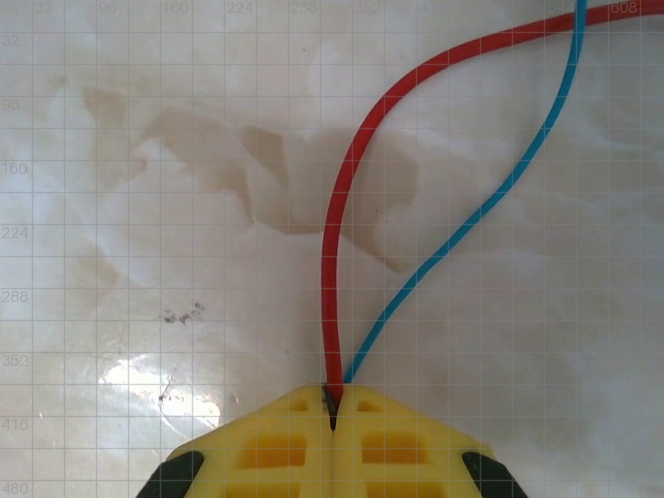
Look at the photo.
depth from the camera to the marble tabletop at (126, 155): 9.0 centimeters
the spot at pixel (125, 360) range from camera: 9.5 centimeters
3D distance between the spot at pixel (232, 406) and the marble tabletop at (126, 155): 6.2 centimeters
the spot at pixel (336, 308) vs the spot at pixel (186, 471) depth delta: 3.3 centimeters
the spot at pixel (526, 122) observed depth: 8.8 centimeters
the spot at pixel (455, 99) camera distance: 8.8 centimeters
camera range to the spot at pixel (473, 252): 9.2 centimeters
